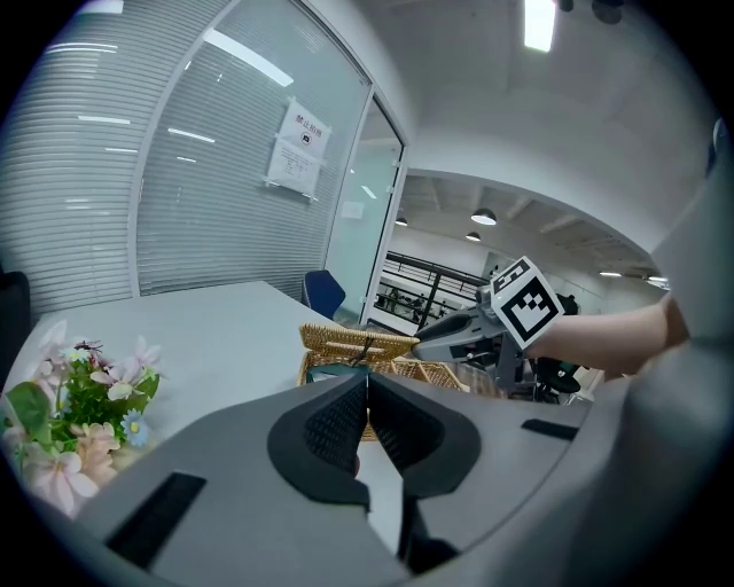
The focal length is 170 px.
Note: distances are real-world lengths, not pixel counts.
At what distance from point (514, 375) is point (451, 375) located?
16.3 cm

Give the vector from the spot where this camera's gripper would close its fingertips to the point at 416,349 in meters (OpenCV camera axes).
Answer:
(0.067, 0.029, 0.122)

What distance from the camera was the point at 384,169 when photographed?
1.832 meters

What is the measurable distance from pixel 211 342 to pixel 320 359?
0.308 m

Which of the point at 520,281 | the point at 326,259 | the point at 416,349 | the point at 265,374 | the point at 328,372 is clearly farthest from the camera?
the point at 326,259

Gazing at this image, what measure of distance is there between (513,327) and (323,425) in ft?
0.640

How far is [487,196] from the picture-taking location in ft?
10.277

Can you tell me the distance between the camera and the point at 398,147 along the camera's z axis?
177.1 cm

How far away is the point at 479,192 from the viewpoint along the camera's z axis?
3183 mm

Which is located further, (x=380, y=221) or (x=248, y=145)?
(x=380, y=221)

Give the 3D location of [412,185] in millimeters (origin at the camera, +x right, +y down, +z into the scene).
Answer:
(1207, -2644, 3855)

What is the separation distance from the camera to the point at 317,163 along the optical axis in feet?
2.846

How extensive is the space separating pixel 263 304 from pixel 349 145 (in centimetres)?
121.2

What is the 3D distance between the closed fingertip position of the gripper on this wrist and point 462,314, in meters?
0.196

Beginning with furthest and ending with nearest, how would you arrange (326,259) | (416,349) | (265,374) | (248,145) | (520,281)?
(326,259)
(248,145)
(265,374)
(416,349)
(520,281)

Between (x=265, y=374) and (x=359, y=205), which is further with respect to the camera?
(x=359, y=205)

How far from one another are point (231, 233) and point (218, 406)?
715 millimetres

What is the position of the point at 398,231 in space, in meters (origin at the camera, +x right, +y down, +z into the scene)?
(0.880, -1.528, 4.236)

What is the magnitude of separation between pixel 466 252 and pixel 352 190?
10.198 ft

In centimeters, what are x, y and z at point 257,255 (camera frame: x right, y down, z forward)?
(-54.5, -18.3, 79.8)

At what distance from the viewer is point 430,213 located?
385.0cm

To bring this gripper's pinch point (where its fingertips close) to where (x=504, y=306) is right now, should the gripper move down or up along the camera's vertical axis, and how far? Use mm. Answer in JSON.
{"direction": "up", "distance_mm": 37}

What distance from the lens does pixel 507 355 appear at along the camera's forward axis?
0.163 meters

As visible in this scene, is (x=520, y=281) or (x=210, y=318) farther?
(x=210, y=318)

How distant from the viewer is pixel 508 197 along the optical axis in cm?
282.6

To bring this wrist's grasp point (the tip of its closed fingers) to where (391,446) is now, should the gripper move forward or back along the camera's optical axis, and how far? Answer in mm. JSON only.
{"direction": "back", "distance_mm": 30}

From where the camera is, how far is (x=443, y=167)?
175.4 centimetres
